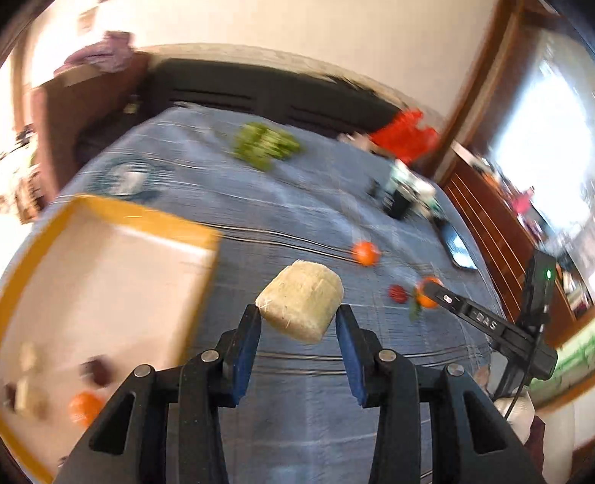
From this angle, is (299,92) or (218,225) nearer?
(218,225)

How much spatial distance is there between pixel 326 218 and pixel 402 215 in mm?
180

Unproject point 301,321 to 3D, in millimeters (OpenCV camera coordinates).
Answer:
(2, 38, 108)

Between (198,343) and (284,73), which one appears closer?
(198,343)

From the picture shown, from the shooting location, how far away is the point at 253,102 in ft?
4.04

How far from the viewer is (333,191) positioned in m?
0.43

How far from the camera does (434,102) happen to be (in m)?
1.37

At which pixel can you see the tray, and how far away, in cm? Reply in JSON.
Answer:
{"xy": [140, 218], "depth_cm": 23.3}

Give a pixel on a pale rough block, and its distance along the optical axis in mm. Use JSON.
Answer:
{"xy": [300, 302], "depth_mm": 110}

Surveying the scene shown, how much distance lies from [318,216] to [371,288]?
137 mm

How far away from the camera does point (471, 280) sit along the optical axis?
1.209 ft

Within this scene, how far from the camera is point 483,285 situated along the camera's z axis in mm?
362

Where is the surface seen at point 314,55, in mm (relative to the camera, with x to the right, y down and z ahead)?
(110, -1275, 1219)

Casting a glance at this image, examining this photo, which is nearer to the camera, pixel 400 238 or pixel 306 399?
pixel 306 399

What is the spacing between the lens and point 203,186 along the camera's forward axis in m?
0.34

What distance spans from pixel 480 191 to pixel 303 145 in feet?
3.32

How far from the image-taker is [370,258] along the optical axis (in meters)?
0.31

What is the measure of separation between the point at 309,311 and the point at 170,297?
0.559ft

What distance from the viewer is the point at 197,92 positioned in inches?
45.29
